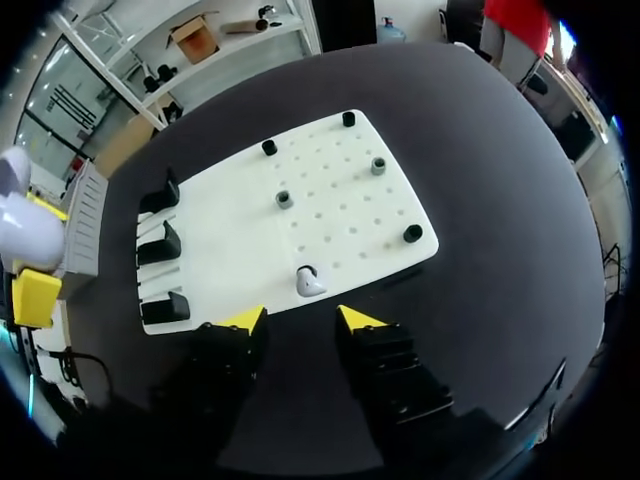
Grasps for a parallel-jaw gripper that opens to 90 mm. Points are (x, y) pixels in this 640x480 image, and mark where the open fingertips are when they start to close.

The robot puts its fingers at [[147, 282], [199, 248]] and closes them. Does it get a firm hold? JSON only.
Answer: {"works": false, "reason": "misses"}

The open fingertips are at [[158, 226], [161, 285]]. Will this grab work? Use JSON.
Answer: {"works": true}

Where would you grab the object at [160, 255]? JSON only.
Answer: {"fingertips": [[163, 234], [167, 272]]}

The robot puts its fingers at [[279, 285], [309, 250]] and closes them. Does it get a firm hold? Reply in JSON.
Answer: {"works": false, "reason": "slips"}

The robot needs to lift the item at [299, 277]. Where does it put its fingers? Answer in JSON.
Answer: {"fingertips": [[294, 303], [332, 268]]}

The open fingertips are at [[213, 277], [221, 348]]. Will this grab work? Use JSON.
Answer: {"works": false, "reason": "misses"}

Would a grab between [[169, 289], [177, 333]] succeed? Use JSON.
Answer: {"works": true}

